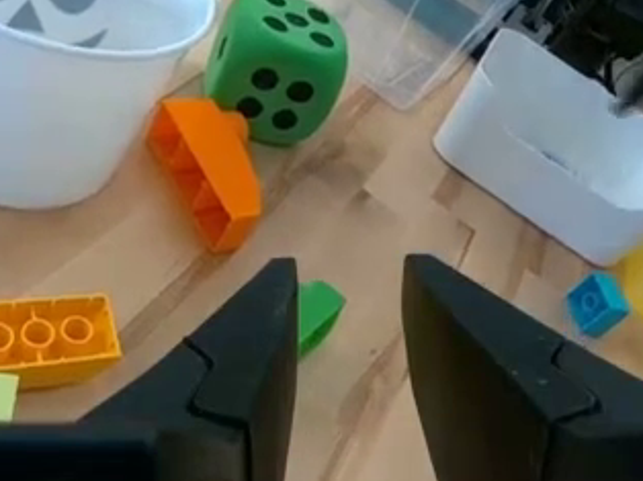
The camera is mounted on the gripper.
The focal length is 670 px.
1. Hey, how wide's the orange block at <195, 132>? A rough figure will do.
2 inches
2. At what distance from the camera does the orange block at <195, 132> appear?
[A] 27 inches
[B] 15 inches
B
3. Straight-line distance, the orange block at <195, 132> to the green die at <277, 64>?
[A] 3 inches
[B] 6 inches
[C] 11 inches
A
